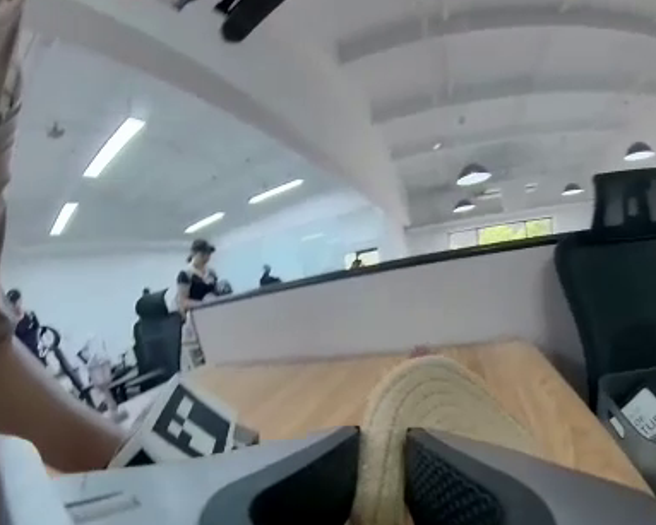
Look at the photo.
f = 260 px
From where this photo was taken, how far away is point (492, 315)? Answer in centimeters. 59.8cm
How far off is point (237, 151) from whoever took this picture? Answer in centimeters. 493.3cm
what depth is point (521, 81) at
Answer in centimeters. 321.9cm
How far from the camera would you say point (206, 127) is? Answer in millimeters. 3981mm
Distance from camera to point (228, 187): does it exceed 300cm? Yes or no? yes
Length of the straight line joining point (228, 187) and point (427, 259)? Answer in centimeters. 639.2cm
